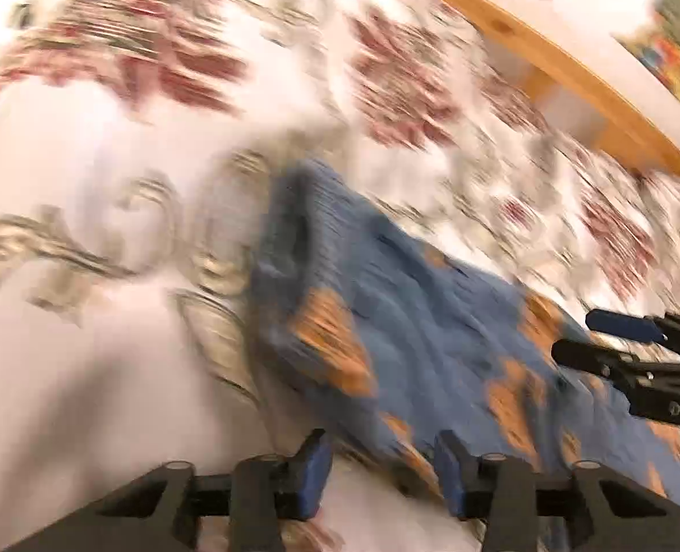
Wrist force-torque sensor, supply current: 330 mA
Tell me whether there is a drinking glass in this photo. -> No, there isn't one.
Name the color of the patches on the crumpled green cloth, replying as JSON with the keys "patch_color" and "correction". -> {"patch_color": "orange", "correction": "The crumpled cloth is blue, not green."}
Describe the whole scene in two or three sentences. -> A crumpled blue cloth with orange patches lies on a pale fabric surface patterned with reddish flowers and scrolls. Dark gripper parts with blue tips reach in from the bottom edge, and another dark gripper comes in from the right. A strip of light wood runs across the top right corner, and the picture is somewhat blurry.
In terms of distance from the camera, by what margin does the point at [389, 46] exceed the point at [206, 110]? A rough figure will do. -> approximately 184mm
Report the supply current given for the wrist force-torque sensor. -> 330 mA
